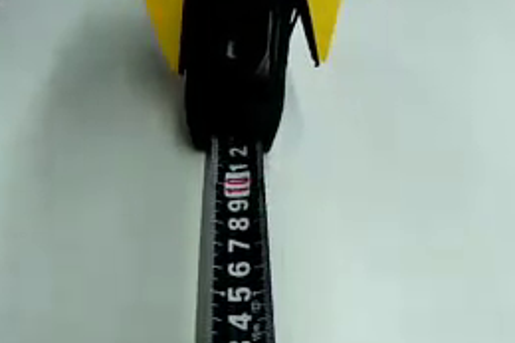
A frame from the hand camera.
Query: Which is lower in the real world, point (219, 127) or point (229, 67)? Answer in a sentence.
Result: Of point (219, 127) and point (229, 67), point (219, 127) is lower.
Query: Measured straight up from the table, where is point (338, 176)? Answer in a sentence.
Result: Relative to the table, the height of point (338, 176) is 0.0 centimeters.
